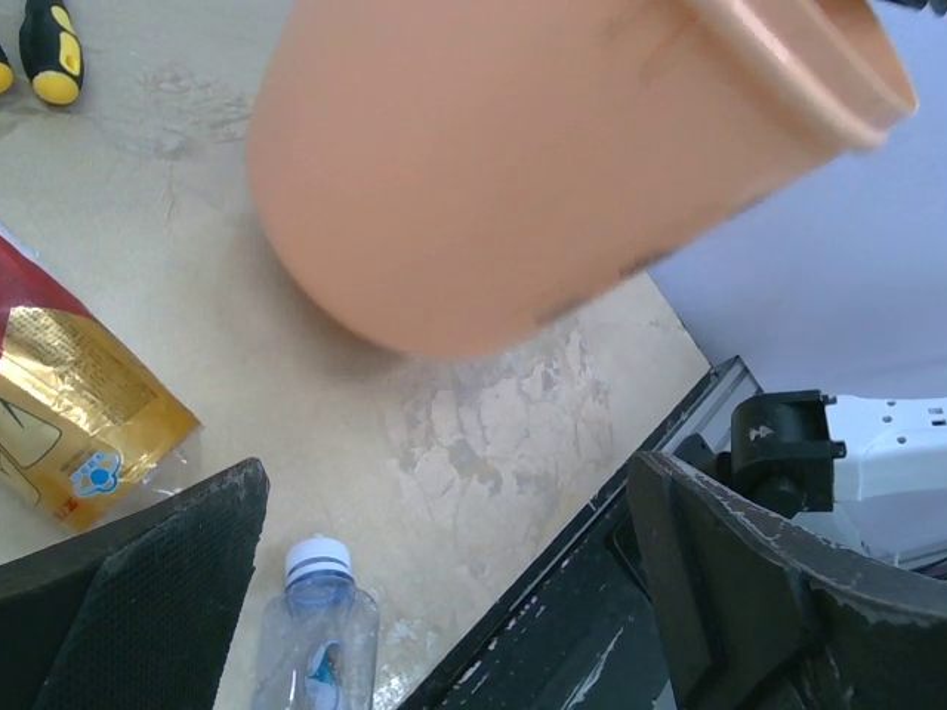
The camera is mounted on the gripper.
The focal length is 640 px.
To come in line with the gripper, the white cap near [318, 555] has to travel across the image to the right.
Best lateral move for the gripper to clear the bottle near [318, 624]: right.
